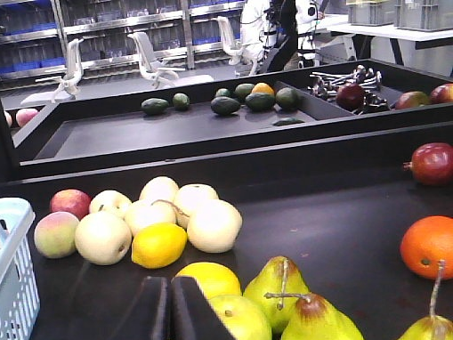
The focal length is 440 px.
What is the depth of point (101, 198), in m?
0.757
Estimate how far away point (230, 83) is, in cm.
159.6
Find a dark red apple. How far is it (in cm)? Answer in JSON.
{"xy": [351, 93], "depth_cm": 123.3}
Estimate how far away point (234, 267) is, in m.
0.625
